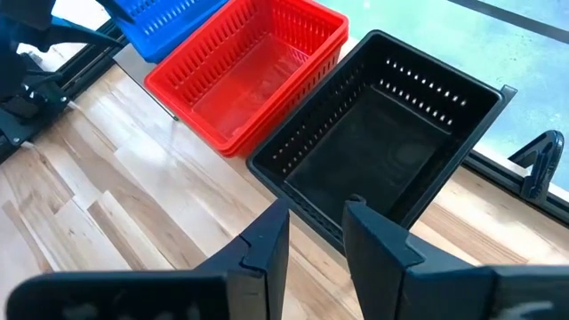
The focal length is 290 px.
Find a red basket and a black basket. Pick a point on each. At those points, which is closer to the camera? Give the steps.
Red basket: pixel (232, 81), depth ≈ 31.8 cm
Black basket: pixel (374, 141), depth ≈ 25.7 cm
Compare the depths: 25.7 < 31.8
Closer: black basket
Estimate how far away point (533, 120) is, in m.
1.250
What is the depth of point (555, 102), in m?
1.269
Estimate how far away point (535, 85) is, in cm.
131.5
